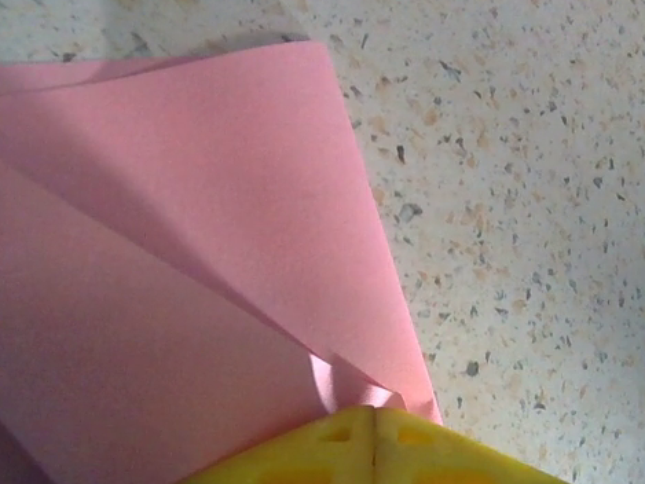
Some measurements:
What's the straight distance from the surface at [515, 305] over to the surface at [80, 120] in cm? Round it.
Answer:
10cm.
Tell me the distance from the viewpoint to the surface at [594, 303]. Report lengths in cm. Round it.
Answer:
14cm.
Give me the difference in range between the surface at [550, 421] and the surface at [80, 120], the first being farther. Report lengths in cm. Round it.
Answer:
5cm.
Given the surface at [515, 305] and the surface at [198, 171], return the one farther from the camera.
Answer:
The surface at [515, 305].
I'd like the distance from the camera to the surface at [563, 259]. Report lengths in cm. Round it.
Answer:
13cm.
